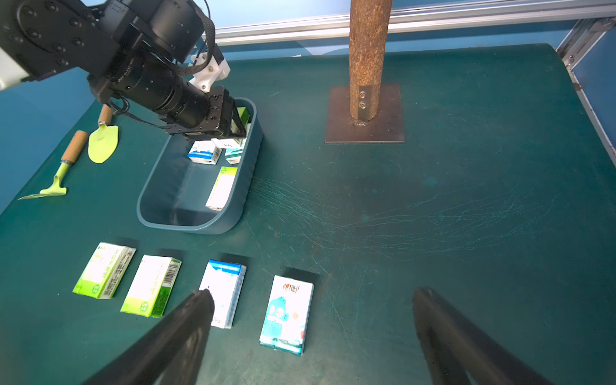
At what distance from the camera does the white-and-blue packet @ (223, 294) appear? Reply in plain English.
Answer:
Depth: 299 mm.
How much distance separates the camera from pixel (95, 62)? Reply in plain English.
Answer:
Looks like 209 mm.
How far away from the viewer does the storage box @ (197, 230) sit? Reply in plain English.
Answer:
About 305 mm from the camera.
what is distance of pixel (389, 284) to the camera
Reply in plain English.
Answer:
293 mm from the camera.
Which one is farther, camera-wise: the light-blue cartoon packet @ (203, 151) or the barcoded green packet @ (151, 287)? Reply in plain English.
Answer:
The light-blue cartoon packet is farther.
